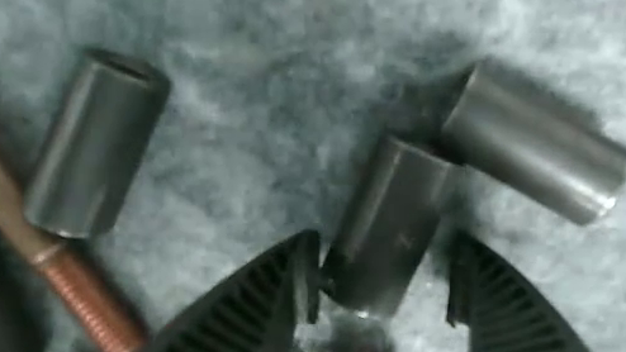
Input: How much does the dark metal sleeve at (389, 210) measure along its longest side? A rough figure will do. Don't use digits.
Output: Three centimetres
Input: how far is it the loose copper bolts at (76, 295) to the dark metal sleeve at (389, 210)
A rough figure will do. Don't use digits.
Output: Seven centimetres
